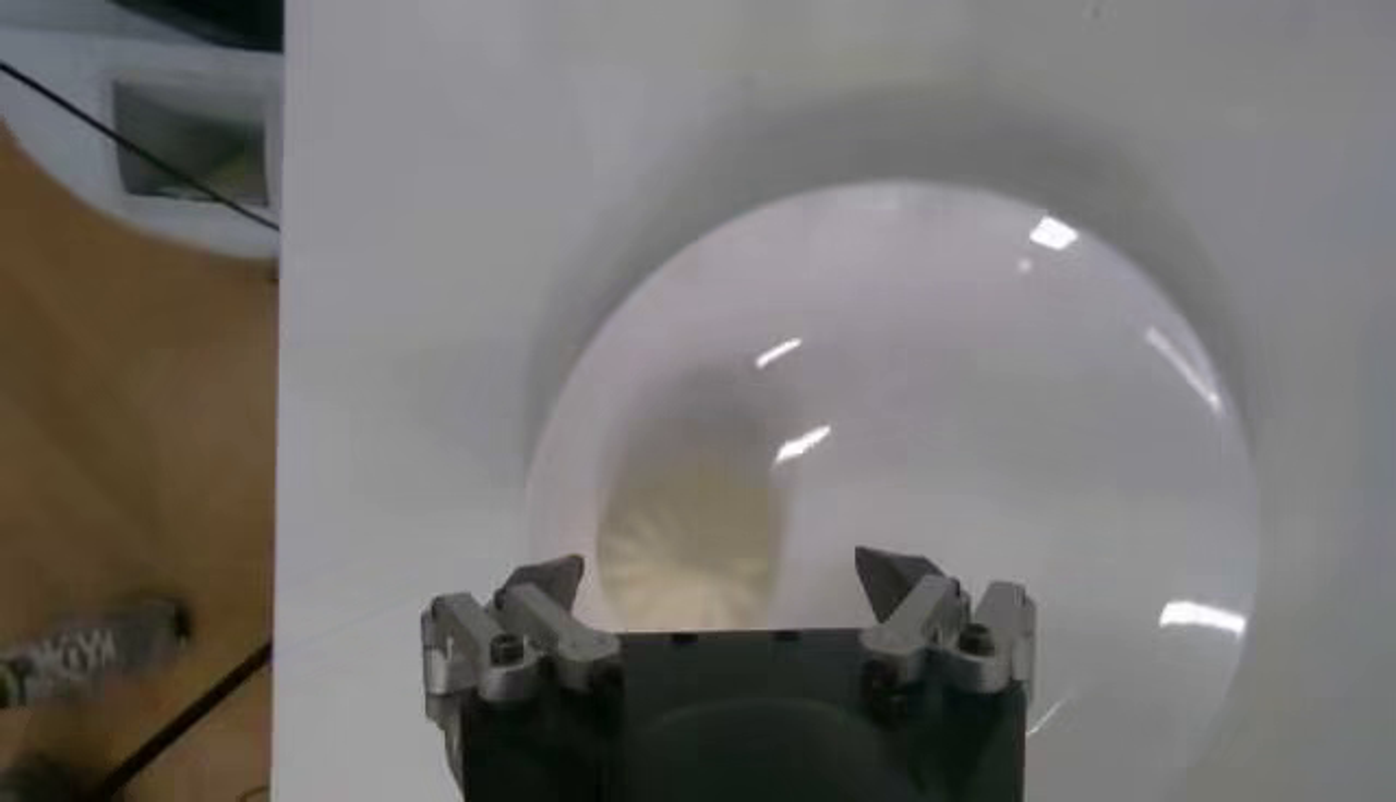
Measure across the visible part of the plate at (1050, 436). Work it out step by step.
True size ≈ 31.1 cm
Opposite edges: (601, 330), (1253, 591)
Apparent size = √((1253 − 601)² + (591 − 330)²) = 702 px
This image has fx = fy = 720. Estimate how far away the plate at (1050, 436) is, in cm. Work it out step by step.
Distance from the camera = focal length × true size / apparent size = 720 × 31.1 / 702 = 31.9 cm
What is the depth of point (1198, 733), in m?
0.324
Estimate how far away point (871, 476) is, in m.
0.327
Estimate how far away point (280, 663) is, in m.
0.335
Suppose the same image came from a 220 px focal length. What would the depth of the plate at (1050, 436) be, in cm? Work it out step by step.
Distance from the camera = focal length × true size / apparent size = 220 × 31.1 / 702 = 9.7 cm
